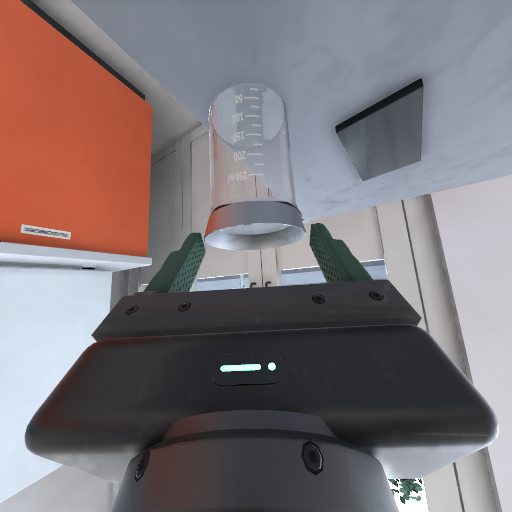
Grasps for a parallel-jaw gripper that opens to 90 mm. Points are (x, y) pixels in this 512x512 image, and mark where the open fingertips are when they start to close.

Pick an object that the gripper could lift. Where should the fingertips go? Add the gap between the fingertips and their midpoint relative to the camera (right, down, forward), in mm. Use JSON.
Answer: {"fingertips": [[341, 162], [436, 120]], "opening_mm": 86, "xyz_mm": [138, -123, 209]}

